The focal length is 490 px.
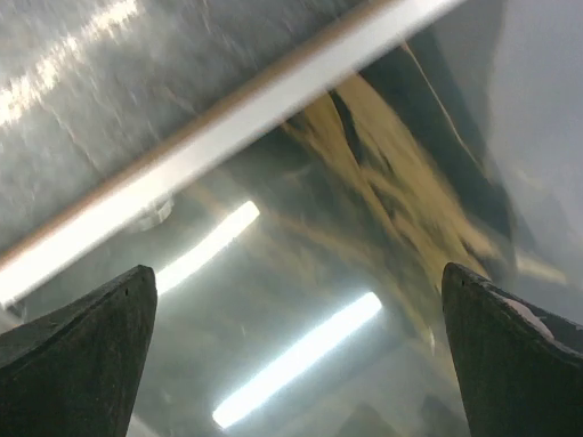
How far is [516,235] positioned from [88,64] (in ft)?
0.662

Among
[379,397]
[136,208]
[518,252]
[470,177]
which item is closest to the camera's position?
[136,208]

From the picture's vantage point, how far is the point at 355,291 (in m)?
0.234

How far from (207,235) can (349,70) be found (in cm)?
8.9

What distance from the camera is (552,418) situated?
0.271ft

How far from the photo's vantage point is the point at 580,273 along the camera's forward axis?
0.255 meters

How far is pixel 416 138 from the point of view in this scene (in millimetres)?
208

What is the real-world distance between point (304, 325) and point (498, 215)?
0.106 m

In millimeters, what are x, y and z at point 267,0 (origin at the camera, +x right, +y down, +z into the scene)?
(-9, -79, 178)

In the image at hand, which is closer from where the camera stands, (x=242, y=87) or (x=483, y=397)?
(x=483, y=397)

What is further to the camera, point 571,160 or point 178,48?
point 571,160

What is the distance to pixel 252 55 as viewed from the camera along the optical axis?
0.184 meters

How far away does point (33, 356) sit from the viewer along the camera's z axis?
0.276 feet

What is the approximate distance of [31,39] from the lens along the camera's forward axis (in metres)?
0.169

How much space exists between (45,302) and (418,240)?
0.541ft

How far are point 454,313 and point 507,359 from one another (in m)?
0.035

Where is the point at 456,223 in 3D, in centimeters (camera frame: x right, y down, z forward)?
(7.7, 0.2, 22.8)

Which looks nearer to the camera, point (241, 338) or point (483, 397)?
point (483, 397)

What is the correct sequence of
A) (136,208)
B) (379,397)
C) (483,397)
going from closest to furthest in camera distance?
1. (483,397)
2. (136,208)
3. (379,397)

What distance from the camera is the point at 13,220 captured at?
193 mm

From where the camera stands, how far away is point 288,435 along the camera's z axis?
26.3cm

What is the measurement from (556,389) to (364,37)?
0.146 m

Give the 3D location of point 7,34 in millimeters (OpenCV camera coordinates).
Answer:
(-96, -62, 168)
